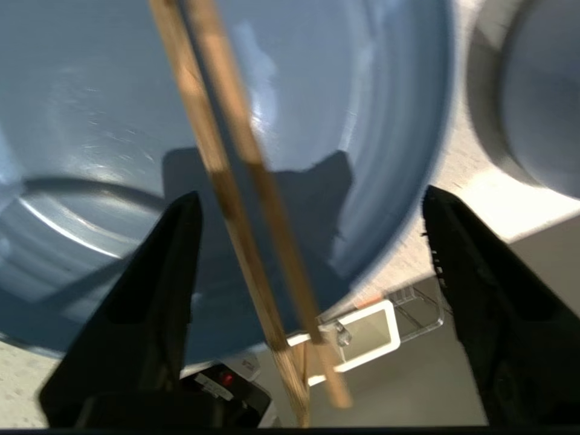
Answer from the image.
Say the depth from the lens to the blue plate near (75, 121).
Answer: Roughly 5.6 in from the viewpoint.
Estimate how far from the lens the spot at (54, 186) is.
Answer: Approximately 5.6 in.
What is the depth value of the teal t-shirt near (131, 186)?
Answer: I can't tell, because I don't see any teal t-shirt.
